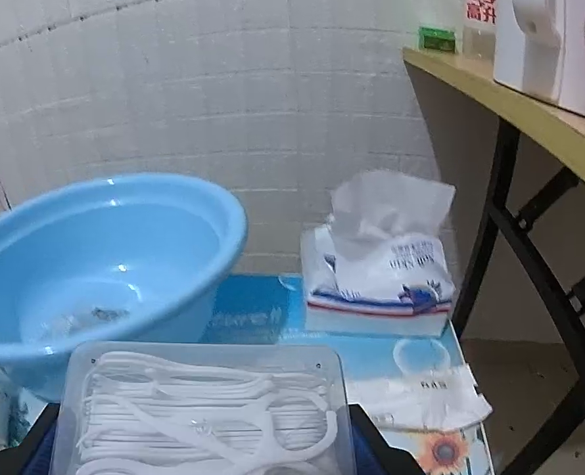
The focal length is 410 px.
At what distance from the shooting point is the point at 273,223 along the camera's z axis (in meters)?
0.821

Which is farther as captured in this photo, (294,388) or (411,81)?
(411,81)

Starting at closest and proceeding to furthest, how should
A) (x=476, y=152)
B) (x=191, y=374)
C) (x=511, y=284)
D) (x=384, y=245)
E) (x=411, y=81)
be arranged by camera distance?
(x=191, y=374) < (x=384, y=245) < (x=411, y=81) < (x=476, y=152) < (x=511, y=284)

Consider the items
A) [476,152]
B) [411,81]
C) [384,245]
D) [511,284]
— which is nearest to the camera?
[384,245]

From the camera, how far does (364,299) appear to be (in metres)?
0.302

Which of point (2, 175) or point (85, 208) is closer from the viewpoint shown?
point (85, 208)

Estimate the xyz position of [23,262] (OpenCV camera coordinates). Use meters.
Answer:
(-0.253, 0.017, 0.321)

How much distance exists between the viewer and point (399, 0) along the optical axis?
0.584 metres

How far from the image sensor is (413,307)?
11.71 inches

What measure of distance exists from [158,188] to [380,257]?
0.706 feet

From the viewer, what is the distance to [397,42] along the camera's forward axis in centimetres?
62.5

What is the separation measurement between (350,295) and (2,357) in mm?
240

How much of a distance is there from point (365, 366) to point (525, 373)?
0.925m

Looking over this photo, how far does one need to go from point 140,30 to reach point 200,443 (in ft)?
2.374

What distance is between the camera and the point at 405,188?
0.297 m

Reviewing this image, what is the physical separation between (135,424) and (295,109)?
0.674m

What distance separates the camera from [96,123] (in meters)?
0.711

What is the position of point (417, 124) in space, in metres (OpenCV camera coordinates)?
(0.235, -0.210, 0.701)

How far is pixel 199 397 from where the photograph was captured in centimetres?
9.8

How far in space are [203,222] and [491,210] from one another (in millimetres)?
522

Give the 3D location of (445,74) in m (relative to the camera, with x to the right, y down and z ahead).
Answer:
(0.195, -0.201, 0.442)

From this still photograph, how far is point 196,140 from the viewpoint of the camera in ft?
2.414

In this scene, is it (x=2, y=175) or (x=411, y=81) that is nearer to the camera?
(x=411, y=81)
